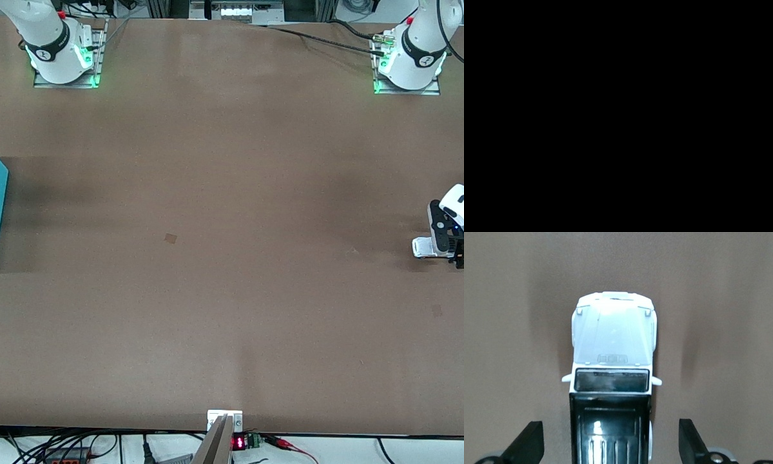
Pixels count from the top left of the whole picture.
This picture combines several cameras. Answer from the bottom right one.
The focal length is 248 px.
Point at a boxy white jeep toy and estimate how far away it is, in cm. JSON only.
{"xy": [613, 389], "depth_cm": 13.1}
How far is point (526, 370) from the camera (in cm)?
17.7
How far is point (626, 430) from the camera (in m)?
0.13
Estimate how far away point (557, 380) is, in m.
0.18
